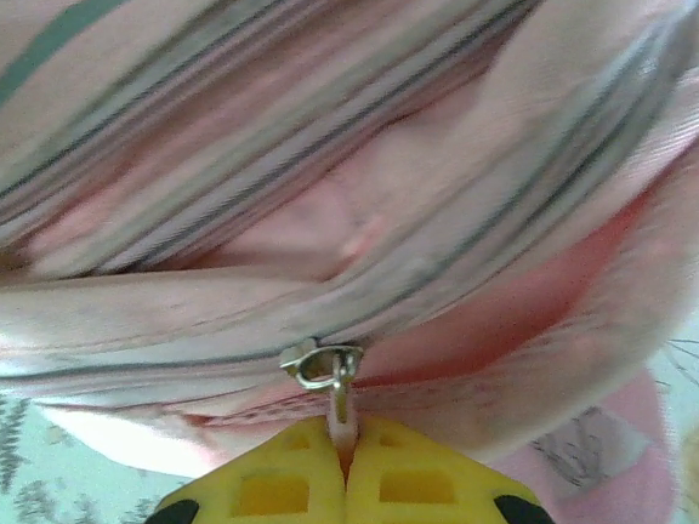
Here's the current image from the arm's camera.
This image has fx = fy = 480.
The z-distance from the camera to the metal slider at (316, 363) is 90 millimetres.
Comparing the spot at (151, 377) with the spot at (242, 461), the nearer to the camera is the spot at (242, 461).
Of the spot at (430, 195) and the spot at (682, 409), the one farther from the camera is the spot at (682, 409).
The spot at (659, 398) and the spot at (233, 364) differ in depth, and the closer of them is the spot at (233, 364).
